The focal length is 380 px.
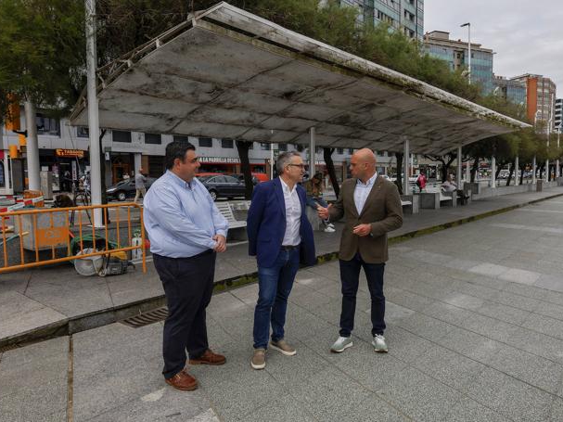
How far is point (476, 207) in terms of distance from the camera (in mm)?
16173

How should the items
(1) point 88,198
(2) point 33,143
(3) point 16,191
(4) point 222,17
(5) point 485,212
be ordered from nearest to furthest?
(4) point 222,17, (2) point 33,143, (5) point 485,212, (1) point 88,198, (3) point 16,191

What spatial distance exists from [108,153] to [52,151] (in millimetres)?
4527

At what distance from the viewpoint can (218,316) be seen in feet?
14.2

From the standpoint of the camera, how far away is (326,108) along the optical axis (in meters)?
9.28

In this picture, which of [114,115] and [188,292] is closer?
[188,292]

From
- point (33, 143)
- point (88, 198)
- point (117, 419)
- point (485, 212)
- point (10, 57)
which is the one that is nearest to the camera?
point (117, 419)

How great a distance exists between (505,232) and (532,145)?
23.4 m

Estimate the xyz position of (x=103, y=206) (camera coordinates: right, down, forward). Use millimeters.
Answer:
(-2608, -68, 5597)

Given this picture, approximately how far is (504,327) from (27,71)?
9.64 meters

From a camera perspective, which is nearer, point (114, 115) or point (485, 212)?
point (114, 115)

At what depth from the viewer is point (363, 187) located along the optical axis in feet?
11.3

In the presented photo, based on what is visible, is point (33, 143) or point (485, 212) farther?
point (485, 212)

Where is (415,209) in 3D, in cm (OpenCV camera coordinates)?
(497, -7, 1396)

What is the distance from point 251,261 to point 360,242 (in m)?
3.52

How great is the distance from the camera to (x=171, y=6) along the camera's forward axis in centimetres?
817

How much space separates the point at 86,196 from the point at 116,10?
999cm

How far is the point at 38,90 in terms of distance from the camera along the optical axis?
8.94m

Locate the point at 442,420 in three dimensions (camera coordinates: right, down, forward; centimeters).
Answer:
(105, 136, 243)

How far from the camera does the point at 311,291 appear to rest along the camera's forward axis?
5227 millimetres

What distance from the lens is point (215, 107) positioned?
8.12 m

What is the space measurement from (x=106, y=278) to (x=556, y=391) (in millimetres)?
5319

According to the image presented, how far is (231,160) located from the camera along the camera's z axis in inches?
1533
